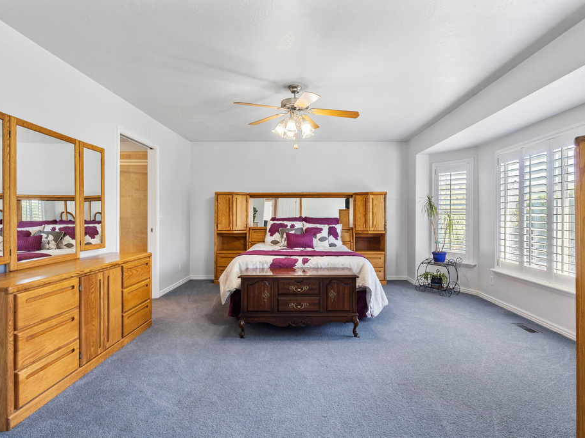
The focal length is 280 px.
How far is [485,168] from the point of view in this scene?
13.2 ft

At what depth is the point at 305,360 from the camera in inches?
92.0

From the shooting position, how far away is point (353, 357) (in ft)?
7.81

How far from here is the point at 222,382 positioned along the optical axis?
2.04 meters

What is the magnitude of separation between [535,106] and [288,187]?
366 cm

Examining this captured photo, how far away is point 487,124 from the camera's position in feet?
10.4

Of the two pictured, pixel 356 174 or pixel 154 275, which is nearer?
pixel 154 275

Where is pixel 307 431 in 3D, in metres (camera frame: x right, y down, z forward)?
(0.08, 1.18, 1.56)

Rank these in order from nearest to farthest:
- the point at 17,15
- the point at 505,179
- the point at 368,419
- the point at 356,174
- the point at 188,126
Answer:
the point at 368,419 → the point at 17,15 → the point at 505,179 → the point at 188,126 → the point at 356,174

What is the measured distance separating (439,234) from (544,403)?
3.23 meters

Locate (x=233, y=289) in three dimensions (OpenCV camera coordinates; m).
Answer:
(-0.62, 0.74, 2.99)

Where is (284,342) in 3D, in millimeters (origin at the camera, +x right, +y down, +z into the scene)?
(-75, 1180, 2682)

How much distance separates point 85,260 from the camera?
2.57 meters

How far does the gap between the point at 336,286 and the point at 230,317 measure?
1.38m

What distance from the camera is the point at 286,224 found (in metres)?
4.82

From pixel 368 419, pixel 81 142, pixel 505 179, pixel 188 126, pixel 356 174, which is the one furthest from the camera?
pixel 356 174

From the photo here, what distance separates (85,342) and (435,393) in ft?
8.35

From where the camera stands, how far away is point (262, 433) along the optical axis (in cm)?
155

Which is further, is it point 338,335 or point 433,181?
point 433,181

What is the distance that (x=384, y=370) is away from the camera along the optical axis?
2.16m

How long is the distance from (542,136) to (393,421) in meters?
3.37

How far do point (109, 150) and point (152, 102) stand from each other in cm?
79

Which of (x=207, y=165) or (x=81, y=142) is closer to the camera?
(x=81, y=142)
